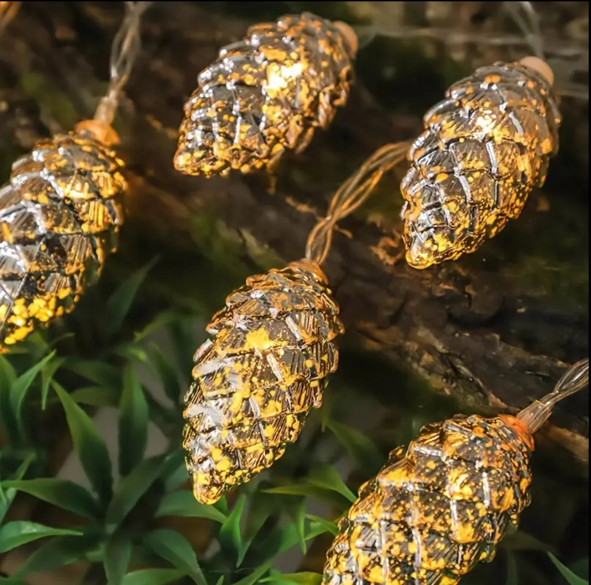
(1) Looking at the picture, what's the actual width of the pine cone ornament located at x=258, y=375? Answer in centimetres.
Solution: Looks like 2.6 cm.
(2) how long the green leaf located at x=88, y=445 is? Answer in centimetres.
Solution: I make the green leaf located at x=88, y=445 about 2.8 cm.
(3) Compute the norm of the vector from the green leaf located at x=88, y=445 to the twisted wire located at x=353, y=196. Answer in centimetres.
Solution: Roughly 8.0 cm in a straight line.
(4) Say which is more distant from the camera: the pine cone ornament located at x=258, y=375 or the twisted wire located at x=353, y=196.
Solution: It's the twisted wire.
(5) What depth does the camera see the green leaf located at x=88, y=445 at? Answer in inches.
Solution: Roughly 8.7 in from the viewpoint.
